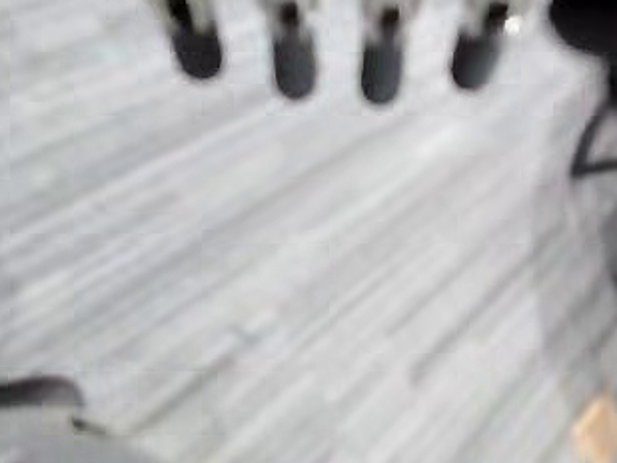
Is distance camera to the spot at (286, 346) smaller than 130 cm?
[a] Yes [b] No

[a]

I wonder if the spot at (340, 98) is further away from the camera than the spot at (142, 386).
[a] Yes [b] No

[a]

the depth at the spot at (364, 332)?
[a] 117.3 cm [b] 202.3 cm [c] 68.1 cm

[c]

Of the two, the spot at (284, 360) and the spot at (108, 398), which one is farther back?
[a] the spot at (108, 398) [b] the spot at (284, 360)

[b]

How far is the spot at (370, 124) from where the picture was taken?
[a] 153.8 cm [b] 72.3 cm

[b]

